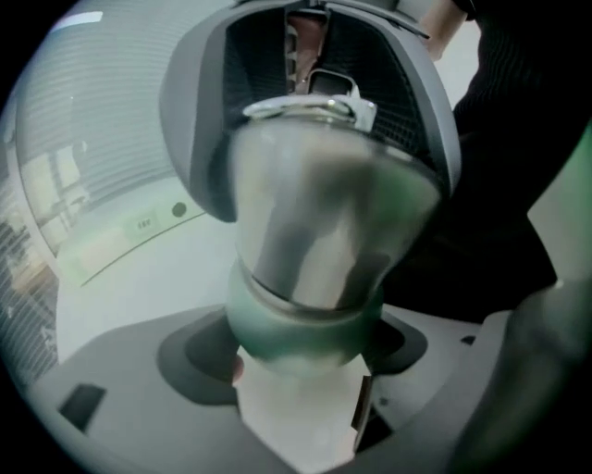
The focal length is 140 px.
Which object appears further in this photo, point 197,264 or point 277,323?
point 197,264

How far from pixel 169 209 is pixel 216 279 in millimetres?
168

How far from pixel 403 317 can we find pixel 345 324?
41 millimetres

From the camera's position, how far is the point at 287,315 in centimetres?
6.1

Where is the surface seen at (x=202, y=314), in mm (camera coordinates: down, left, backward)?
(49, 59, -70)

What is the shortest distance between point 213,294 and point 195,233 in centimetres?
13.0

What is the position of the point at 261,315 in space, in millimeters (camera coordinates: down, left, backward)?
(41, 18, -65)

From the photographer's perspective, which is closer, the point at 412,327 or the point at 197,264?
the point at 412,327

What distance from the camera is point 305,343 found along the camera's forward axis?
0.205 ft

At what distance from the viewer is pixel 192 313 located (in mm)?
68

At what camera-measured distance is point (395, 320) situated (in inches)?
2.63

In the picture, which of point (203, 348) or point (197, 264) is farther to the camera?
point (197, 264)

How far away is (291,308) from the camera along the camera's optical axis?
0.200 feet

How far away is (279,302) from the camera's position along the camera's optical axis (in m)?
0.062

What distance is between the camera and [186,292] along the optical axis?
0.424ft

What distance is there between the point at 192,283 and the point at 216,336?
0.103 m

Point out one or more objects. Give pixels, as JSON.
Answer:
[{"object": "lid", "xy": [310, 109]}, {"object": "steel travel cup", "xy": [325, 214]}]

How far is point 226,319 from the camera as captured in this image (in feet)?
0.263
